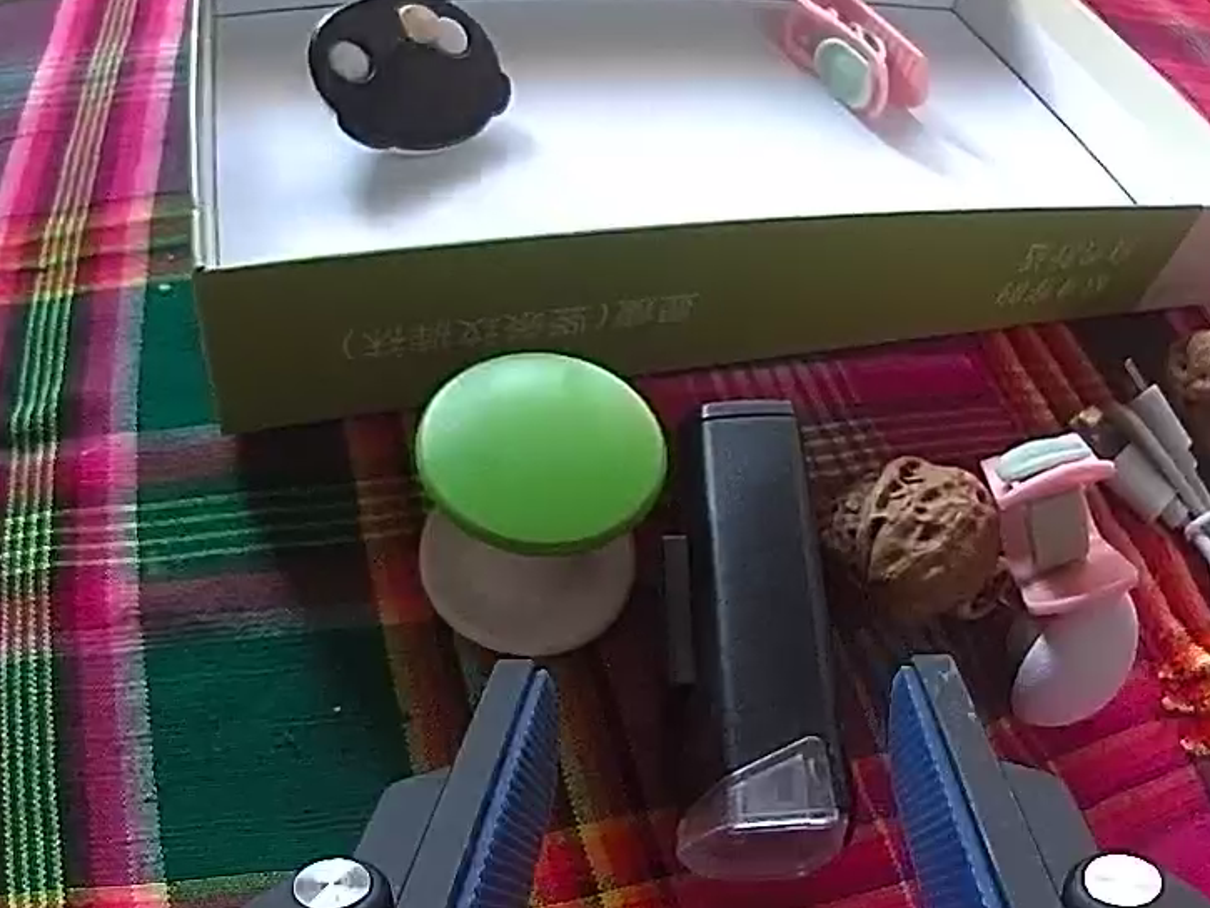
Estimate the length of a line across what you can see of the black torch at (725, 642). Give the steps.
Actual size ~ 2.1 cm
Edge pixels: (669, 646), (829, 636)
Size in the image = sqrt((829 - 669)**2 + (646 - 636)**2) = 160 px
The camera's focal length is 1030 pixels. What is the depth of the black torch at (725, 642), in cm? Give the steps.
Depth = focal length * actual size / size in the image = 1030 * 2.1 / 160 = 13.5 cm
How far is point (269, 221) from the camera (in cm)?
18.7
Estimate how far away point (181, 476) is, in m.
0.15
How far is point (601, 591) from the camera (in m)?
0.14
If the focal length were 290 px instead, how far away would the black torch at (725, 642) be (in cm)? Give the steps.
Depth = focal length * actual size / size in the image = 290 * 2.1 / 160 = 3.8 cm
